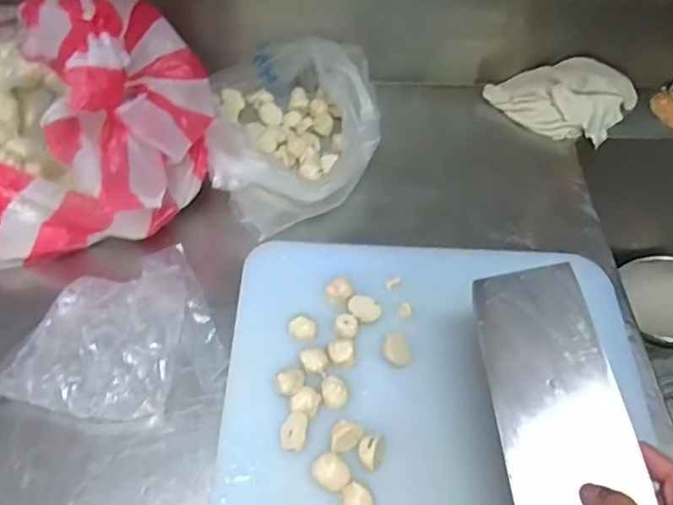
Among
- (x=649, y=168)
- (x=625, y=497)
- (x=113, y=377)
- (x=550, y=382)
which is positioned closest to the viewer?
(x=625, y=497)

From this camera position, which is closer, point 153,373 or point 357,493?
point 357,493

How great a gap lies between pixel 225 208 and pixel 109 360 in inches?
9.72

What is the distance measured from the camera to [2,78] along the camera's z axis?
603mm

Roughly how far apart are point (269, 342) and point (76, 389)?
0.186 m

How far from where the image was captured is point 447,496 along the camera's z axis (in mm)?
484

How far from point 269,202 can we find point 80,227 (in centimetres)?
20.8

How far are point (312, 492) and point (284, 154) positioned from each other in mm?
405

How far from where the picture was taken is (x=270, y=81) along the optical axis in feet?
2.434

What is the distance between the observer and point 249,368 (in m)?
0.523

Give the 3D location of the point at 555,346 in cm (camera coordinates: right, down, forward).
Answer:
(17.3, 7.5, 44.2)

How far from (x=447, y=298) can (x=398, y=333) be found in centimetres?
6.8

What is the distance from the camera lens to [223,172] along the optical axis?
0.594 m

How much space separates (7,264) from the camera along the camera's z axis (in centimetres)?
58.7

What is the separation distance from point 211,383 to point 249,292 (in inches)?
3.95

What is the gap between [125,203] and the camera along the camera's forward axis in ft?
1.769

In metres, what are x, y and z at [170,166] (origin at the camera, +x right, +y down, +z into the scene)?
(-0.180, -0.093, 0.576)

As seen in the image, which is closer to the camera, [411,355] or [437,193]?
[411,355]

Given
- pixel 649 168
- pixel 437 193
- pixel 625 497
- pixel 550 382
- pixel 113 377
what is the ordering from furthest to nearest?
1. pixel 649 168
2. pixel 437 193
3. pixel 113 377
4. pixel 550 382
5. pixel 625 497

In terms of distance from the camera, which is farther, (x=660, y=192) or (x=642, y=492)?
(x=660, y=192)

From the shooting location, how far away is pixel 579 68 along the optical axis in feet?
2.467

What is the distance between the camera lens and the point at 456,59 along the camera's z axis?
2.582 ft

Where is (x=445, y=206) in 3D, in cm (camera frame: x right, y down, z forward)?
(14.0, -6.0, 71.0)
